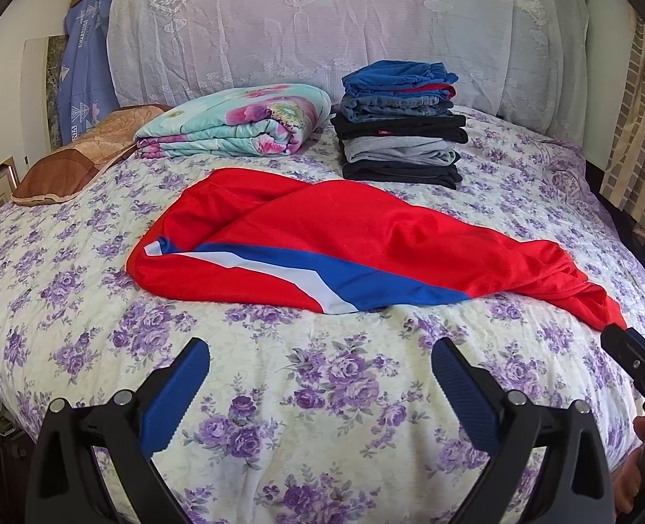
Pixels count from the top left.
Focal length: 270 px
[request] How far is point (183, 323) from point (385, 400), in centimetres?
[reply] Estimated: 16.1 centimetres.
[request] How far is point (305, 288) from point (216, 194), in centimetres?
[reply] Estimated: 12.6 centimetres.
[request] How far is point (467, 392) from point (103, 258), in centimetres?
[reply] Estimated: 36.3 centimetres.
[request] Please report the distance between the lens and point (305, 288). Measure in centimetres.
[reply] 24.8 centimetres, roughly.
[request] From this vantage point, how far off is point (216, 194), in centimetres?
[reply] The camera is 24.6 centimetres from point (216, 194).
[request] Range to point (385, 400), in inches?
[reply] 6.6 inches, roughly.
